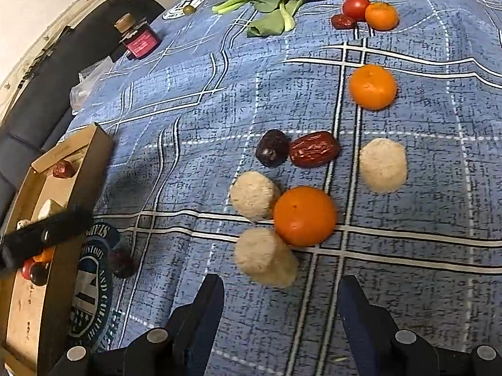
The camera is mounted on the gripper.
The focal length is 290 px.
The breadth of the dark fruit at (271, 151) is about 2.5 cm.
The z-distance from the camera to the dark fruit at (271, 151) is 18.6 cm.
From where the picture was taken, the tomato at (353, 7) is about 23.0 cm away.
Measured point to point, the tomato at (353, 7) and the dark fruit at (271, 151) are 19.0 cm apart.
